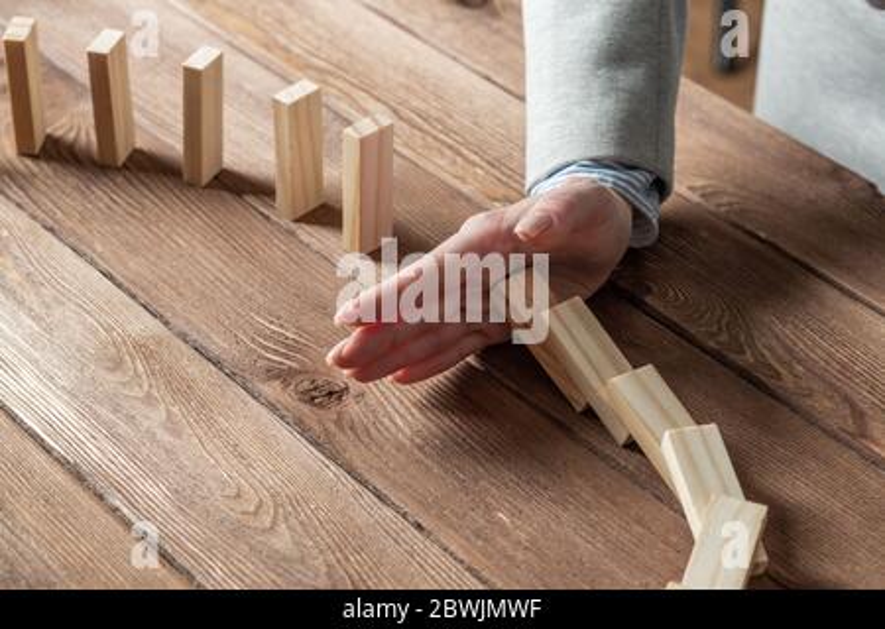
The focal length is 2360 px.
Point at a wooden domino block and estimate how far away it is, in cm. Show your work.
Location: (703, 476)
Endpoints: (679, 429), (754, 572)
Apparent size = sqrt((754 - 679)^2 + (572 - 429)^2) = 161 px
Physical size: about 7.5 cm
Depth = focal length * physical size / apparent size = 2360 * 7.5 / 161 = 109.9 cm
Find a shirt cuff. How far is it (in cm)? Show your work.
Location: (620, 183)
Endpoints: (563, 168), (659, 213)
Apparent size = sqrt((659 - 563)^2 + (213 - 168)^2) = 106 px
Physical size: about 5.5 cm
Depth = focal length * physical size / apparent size = 2360 * 5.5 / 106 = 122.5 cm
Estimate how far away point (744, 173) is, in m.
1.28
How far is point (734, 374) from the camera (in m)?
1.16
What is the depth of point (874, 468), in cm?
111.2
